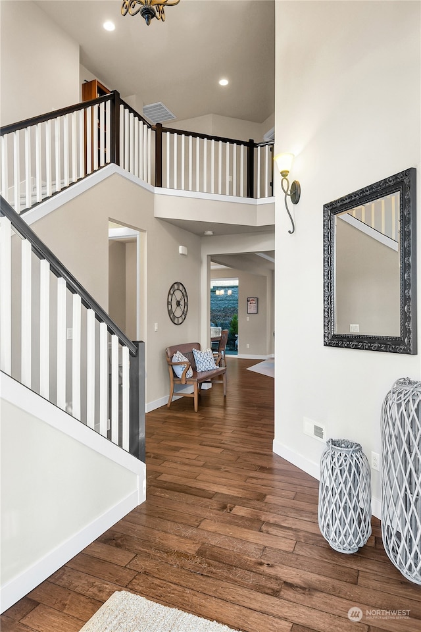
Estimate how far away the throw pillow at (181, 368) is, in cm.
519.1
